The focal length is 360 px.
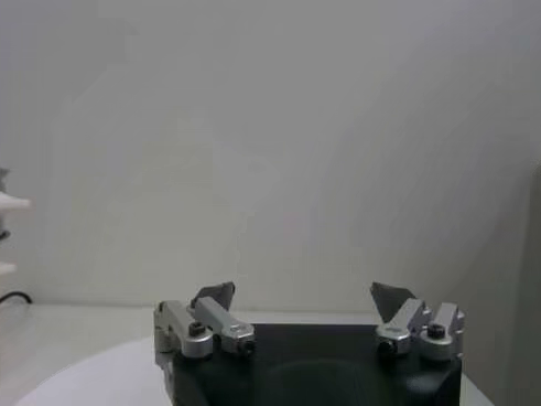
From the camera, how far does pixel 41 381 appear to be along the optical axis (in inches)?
15.39

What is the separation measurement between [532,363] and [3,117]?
102.4 centimetres

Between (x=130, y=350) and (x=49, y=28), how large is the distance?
1.797ft

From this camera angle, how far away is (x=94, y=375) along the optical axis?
0.357m

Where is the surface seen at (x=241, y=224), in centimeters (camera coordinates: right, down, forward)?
(-4.9, 3.7, 62.4)

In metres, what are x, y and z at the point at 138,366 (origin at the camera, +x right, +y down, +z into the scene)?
(-0.141, 0.175, 0.390)

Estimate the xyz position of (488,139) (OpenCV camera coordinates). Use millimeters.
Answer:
(375, -109, 600)

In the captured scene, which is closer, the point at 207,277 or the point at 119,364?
the point at 119,364

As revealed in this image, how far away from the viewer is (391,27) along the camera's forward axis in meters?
0.591

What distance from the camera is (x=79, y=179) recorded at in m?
0.629

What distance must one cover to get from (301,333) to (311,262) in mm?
467

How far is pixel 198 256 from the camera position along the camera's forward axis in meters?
0.630

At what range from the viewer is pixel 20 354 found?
446 mm

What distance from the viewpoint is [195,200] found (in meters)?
0.624

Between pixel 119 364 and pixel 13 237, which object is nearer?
pixel 119 364

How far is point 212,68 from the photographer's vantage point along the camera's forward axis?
0.609m

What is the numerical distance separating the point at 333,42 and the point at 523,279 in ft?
1.742

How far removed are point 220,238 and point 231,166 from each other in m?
0.126

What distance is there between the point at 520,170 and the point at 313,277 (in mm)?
405

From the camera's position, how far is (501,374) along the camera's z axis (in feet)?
2.062
